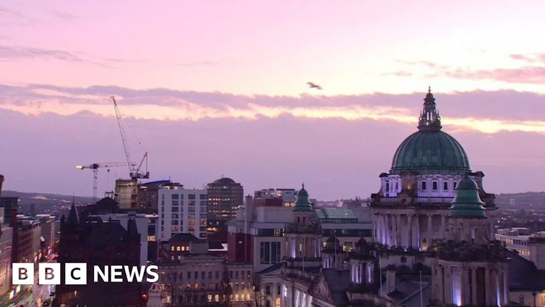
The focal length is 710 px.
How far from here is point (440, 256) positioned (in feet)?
223

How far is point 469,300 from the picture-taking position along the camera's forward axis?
215 feet

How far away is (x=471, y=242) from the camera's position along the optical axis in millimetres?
67062

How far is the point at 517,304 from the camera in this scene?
77.4 meters

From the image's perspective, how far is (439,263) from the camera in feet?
223

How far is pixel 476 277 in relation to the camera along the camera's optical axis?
6644 cm

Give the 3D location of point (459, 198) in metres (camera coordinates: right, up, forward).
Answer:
(18.94, -4.59, 71.94)

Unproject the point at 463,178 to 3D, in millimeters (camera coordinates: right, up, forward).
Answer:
(20424, -2716, 76188)

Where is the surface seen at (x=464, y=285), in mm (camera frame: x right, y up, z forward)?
(17783, -12190, 65750)

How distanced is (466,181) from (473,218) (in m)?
5.01

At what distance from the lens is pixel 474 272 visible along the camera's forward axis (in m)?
66.1

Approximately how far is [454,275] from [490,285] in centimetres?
331

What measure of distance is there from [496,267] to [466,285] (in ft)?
11.0

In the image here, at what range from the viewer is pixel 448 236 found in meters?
73.9

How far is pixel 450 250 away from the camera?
67125 millimetres

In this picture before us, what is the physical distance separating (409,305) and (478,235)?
44.8ft

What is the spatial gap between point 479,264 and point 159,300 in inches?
1213

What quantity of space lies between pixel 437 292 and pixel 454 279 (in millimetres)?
2572
